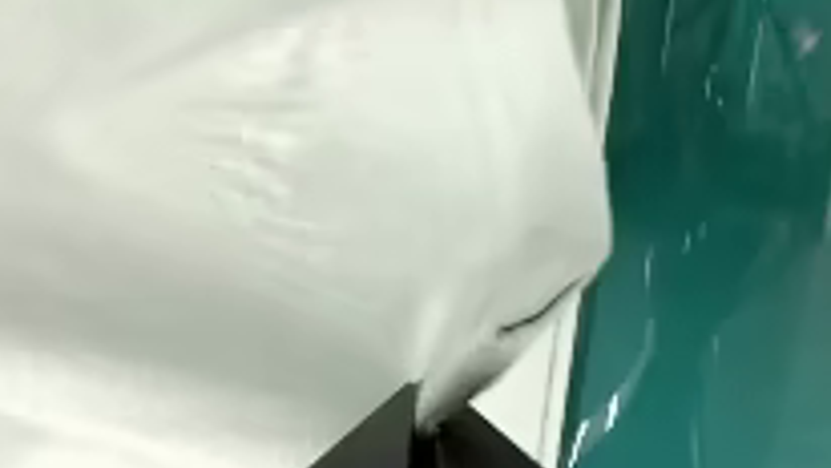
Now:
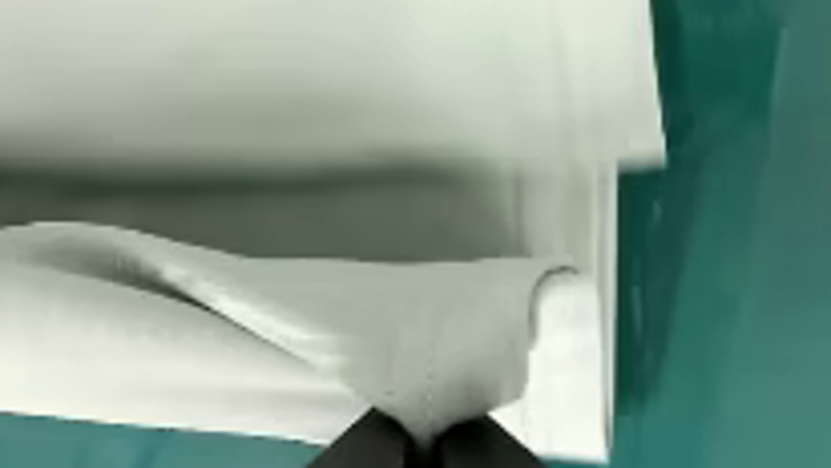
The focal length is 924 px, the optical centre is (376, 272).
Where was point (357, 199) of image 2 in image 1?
out of view
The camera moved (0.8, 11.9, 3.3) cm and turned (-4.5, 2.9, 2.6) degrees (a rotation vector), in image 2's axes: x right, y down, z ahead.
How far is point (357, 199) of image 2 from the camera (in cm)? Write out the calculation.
Same point in image 1: out of view, so can't triangulate
Estimated depth: about 25.1 cm
